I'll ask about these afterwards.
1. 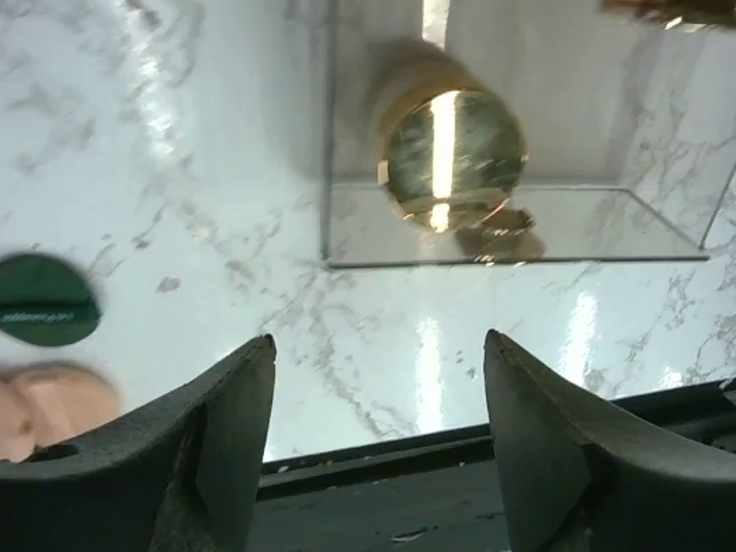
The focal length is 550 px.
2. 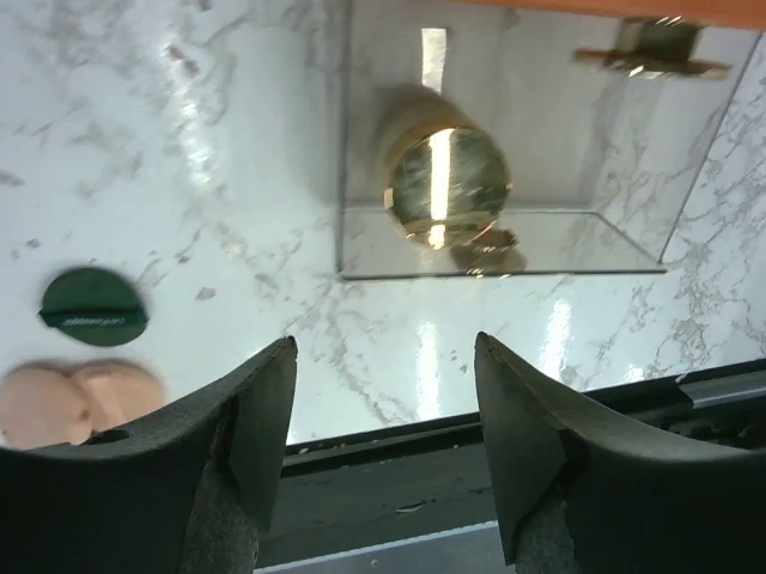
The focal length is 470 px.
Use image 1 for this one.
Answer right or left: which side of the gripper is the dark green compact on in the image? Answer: left
